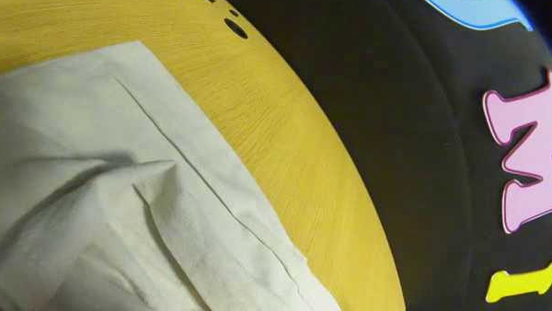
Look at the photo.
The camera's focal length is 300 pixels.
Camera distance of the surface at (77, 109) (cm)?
~14.3 cm
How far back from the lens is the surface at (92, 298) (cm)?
~9.6 cm
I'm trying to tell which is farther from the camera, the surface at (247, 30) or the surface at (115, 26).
the surface at (247, 30)
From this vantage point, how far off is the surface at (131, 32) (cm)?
~22.9 cm
